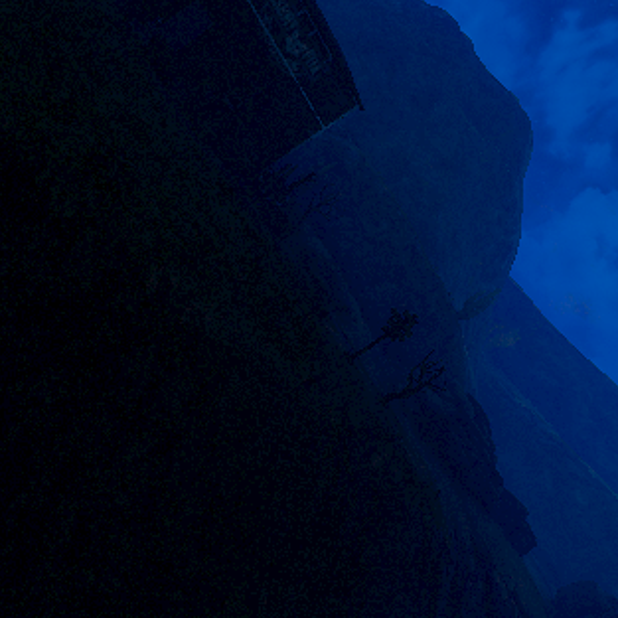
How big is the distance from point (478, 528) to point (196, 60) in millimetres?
27384

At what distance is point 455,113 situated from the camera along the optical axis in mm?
64504

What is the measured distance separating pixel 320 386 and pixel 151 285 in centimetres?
815

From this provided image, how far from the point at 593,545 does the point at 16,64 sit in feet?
215

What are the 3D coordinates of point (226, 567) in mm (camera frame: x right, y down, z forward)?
(-2159, 6458, 16749)

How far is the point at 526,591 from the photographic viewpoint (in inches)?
1418

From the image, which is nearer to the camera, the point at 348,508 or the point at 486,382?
the point at 348,508

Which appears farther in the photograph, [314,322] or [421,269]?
[421,269]

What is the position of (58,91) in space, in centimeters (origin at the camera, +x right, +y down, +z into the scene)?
(-618, -537, 1470)

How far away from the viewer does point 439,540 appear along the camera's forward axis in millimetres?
26154

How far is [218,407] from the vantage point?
16649 mm

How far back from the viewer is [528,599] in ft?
117

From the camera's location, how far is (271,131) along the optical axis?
3027 centimetres

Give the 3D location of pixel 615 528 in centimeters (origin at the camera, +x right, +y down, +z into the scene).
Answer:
(2932, 2068, 6588)

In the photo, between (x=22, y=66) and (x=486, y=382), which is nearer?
(x=22, y=66)

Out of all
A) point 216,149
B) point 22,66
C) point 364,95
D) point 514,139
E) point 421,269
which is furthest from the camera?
point 514,139

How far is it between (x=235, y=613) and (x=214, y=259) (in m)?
8.97

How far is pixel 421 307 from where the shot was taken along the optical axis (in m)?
47.0

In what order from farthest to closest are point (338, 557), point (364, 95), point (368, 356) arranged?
1. point (364, 95)
2. point (368, 356)
3. point (338, 557)

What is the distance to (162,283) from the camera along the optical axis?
621 inches

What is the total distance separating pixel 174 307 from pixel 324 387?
7.57 m

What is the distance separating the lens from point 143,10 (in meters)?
23.1

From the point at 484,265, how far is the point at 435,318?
80.1 ft
